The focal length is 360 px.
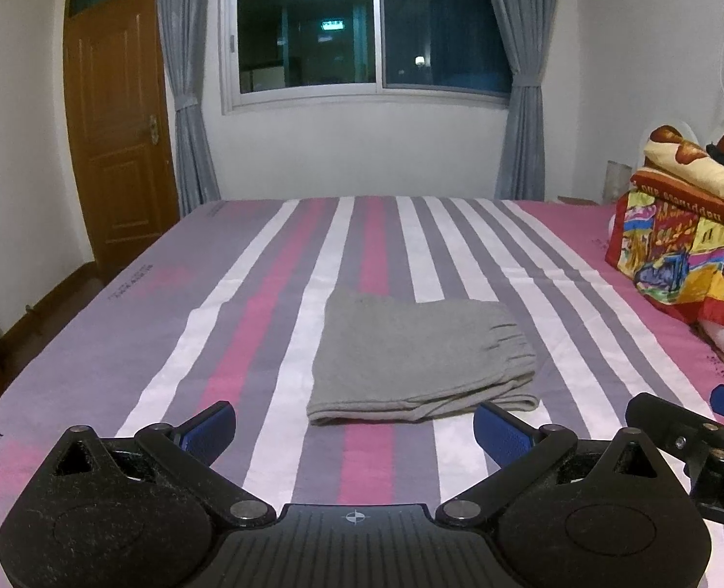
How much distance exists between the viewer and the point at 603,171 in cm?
152.0

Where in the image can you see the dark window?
(371, 34)

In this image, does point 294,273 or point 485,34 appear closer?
point 294,273

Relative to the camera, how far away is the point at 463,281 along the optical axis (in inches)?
25.51

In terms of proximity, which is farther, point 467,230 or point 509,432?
point 467,230

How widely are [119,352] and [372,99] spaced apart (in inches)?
66.20

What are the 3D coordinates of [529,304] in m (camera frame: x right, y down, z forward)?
(0.299, 0.017, 0.595)

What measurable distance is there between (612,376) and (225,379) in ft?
1.76

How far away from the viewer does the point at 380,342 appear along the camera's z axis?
478mm

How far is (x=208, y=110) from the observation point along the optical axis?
1.60 metres

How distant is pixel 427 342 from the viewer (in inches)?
18.94

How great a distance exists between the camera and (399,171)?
180.3 centimetres

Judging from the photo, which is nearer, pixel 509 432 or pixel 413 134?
pixel 509 432

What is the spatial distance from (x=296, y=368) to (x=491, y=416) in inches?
13.77

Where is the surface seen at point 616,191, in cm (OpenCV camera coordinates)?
(122.2, -50.1, 137.1)

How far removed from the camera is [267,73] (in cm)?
161.6

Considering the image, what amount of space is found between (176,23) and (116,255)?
4.634 ft

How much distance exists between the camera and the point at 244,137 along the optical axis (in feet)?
5.51
